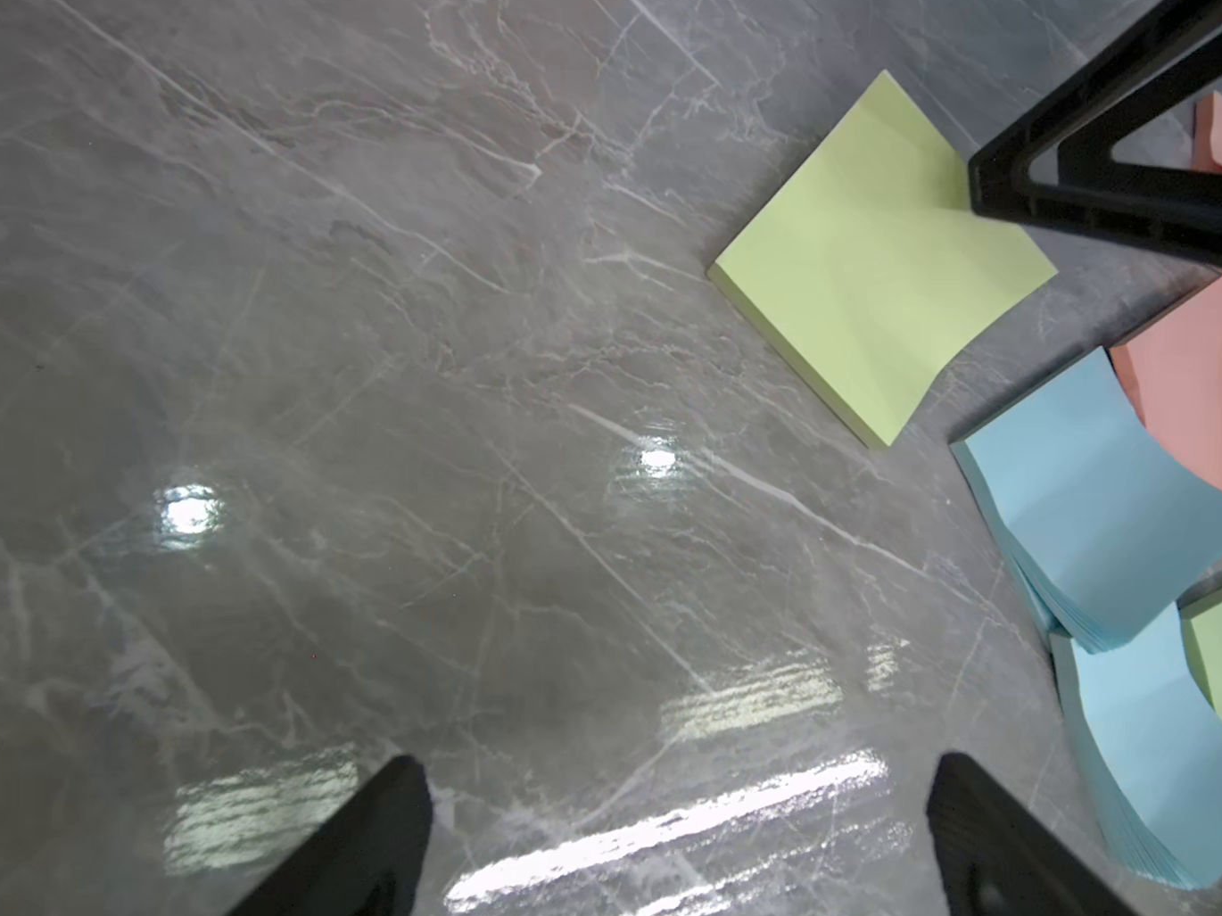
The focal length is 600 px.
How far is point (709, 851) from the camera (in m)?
0.164
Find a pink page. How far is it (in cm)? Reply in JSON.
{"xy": [1176, 362], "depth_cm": 23.3}
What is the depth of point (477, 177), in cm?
17.0
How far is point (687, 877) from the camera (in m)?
0.162
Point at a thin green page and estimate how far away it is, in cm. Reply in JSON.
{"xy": [866, 269], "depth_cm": 19.3}
